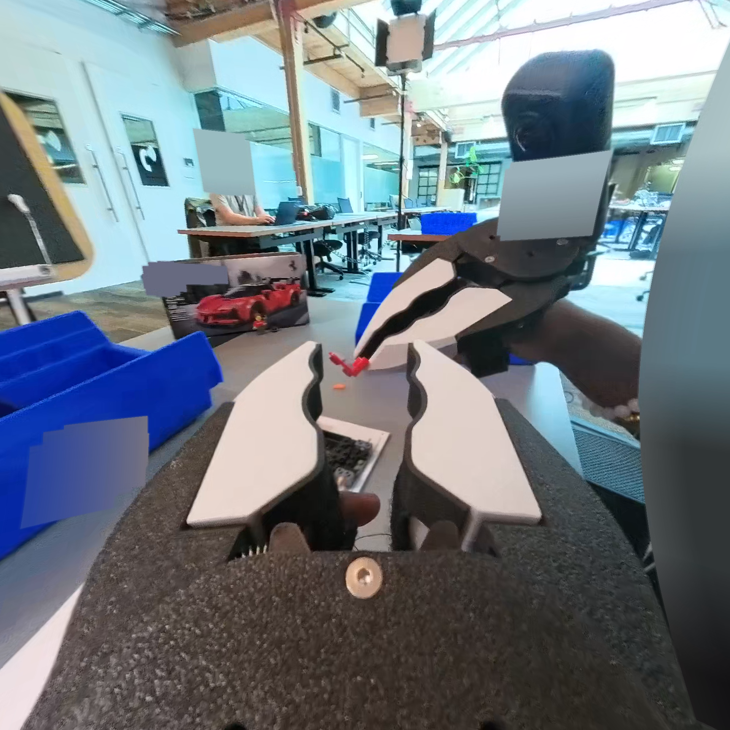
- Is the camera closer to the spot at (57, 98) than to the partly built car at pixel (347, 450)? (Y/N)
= N
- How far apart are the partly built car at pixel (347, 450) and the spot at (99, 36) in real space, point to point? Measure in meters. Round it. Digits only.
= 5.8
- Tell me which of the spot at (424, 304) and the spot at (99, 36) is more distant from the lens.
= spot at (99, 36)
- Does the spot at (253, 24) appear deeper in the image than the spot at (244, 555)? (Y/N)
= Y
